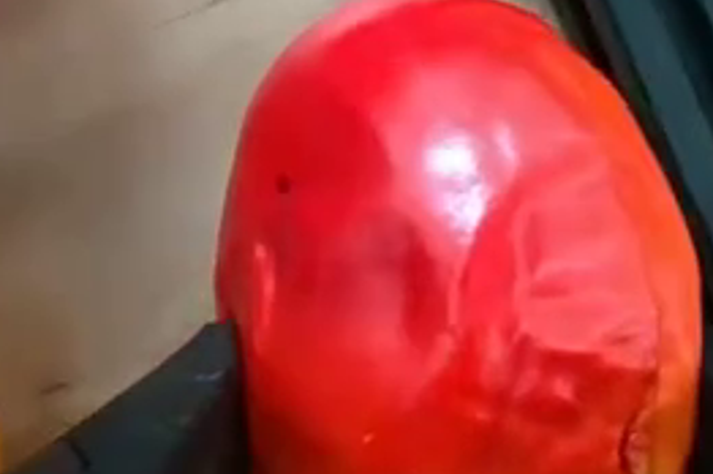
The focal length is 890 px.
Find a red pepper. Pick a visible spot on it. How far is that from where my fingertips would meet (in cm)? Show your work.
Where the fingertips would meet: pixel (460, 356), depth ≈ 10.9 cm
Red pepper: pixel (461, 284), depth ≈ 8.1 cm
Ahead = object depth - fingertip depth = 8.1 - 10.9 = -2.8 cm
Right of the fingertips ≈ -0.3 cm
Down from the fingertips ≈ -1.1 cm
Total distance = sqrt(ahead^2 + right^2 + down^2) = sqrt((-2.8)^2 + (-0.3)^2 + (-1.1)^2) = 3.0 cm
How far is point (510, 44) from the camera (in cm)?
9.1
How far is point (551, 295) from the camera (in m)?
0.082
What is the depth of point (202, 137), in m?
0.138
